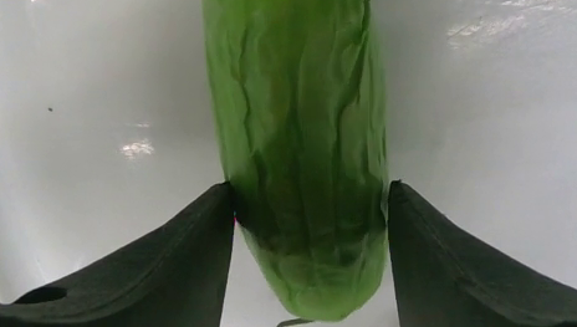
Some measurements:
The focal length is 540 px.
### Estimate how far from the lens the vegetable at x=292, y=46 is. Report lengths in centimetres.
~11.5 centimeters

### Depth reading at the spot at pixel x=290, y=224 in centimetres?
~13.3 centimeters

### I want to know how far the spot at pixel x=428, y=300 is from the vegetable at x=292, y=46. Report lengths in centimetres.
~5.8 centimeters

